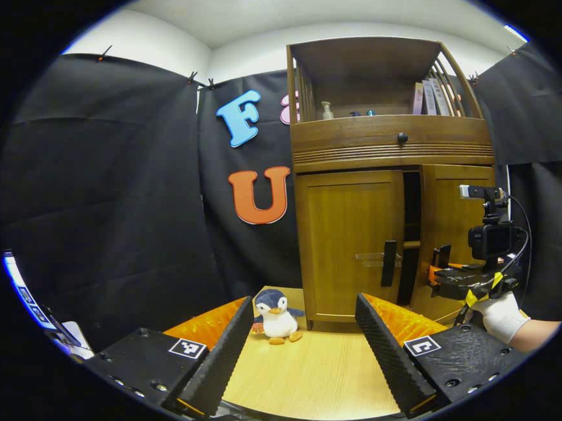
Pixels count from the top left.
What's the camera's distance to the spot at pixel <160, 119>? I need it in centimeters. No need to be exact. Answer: 76
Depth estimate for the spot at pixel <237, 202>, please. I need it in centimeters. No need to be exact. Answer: 99
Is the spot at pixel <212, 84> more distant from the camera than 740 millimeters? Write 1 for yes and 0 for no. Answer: 1
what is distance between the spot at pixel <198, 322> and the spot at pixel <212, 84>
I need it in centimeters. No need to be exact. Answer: 133
